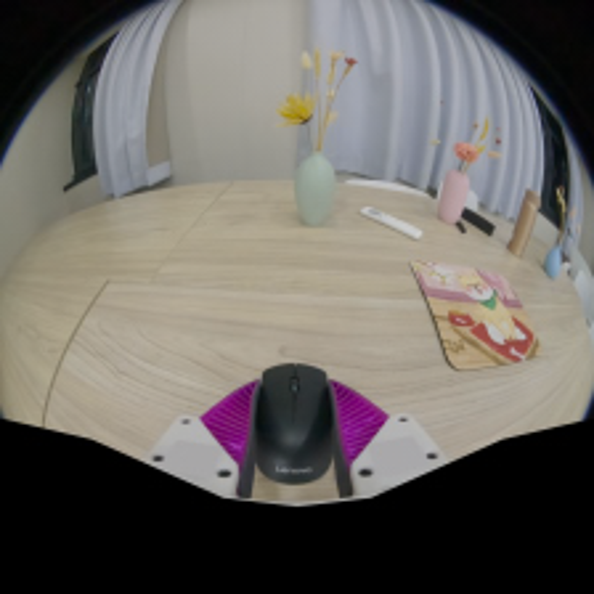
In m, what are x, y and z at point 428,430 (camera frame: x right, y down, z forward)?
(0.121, 0.125, 0.161)

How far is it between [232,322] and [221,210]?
1.076ft

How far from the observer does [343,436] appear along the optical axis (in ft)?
0.286

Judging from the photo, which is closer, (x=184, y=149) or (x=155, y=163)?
(x=155, y=163)

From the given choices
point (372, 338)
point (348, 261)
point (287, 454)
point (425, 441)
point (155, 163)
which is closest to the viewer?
point (425, 441)

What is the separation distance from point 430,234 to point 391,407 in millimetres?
400

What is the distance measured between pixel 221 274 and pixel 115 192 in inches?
41.17

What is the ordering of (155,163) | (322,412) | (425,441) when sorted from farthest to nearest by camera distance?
1. (155,163)
2. (322,412)
3. (425,441)

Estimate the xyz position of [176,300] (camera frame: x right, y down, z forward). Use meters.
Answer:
(-0.156, 0.006, 0.271)

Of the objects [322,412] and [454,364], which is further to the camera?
[454,364]

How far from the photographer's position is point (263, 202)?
0.504 metres

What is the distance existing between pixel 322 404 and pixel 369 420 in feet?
0.115

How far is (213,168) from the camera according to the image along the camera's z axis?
37.99 inches

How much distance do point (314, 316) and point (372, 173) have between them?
926 millimetres

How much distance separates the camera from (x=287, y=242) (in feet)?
1.232

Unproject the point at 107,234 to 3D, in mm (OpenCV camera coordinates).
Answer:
(-493, -159, 428)

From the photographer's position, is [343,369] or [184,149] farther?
[184,149]

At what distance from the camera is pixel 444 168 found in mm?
832

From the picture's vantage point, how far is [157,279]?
11.88 inches

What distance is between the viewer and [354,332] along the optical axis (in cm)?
24.5

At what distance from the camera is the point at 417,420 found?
170mm

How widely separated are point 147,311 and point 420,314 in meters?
0.352

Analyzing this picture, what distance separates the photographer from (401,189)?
26.07 inches
